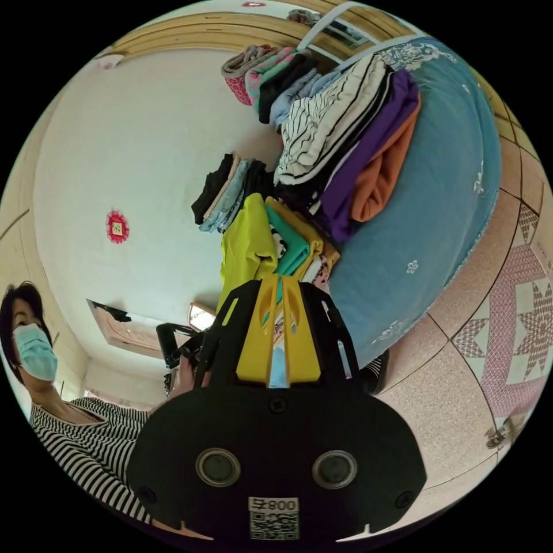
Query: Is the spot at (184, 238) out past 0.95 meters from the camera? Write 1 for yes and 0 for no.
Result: 1
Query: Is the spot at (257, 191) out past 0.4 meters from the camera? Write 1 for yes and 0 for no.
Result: 1
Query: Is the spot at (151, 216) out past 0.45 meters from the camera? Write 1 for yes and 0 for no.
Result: 1
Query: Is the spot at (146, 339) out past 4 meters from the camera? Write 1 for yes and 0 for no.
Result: 0
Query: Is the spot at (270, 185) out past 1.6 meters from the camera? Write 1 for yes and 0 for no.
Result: 0
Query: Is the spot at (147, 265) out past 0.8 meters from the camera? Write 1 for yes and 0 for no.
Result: 1
